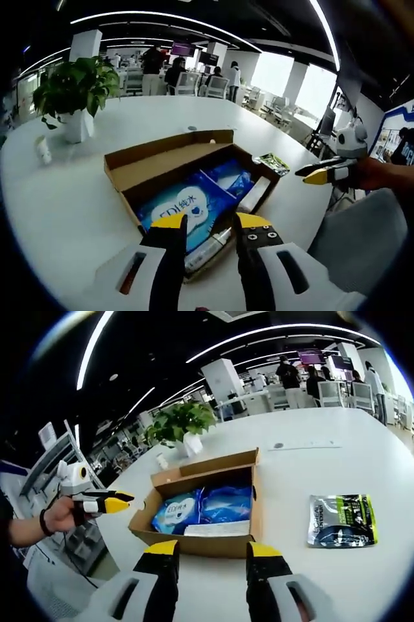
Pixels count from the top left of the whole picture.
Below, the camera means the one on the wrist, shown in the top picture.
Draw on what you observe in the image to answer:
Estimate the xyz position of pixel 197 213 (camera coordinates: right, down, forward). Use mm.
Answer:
(-25, 104, 228)

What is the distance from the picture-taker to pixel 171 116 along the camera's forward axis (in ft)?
2.117

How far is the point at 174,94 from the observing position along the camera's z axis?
98.27 inches

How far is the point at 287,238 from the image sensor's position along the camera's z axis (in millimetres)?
245

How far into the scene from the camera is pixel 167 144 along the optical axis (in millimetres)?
388

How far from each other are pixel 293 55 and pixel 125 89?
18.416ft

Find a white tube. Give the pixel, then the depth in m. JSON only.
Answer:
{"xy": [253, 194], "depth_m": 0.265}

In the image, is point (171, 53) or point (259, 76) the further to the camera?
point (259, 76)

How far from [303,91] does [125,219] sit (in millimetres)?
5397

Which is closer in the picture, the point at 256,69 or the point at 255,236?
the point at 255,236

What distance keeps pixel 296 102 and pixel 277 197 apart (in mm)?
5013

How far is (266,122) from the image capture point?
99.5 cm

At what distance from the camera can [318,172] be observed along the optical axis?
0.191 meters

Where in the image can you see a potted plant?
(71, 94)

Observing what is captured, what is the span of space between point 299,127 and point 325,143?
1.564 meters

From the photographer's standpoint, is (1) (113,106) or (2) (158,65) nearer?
(1) (113,106)

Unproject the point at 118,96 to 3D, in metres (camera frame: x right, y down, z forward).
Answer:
(-0.358, -0.224, 0.401)

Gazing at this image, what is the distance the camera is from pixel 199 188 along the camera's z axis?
263 mm

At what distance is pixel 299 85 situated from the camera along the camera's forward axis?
3725mm
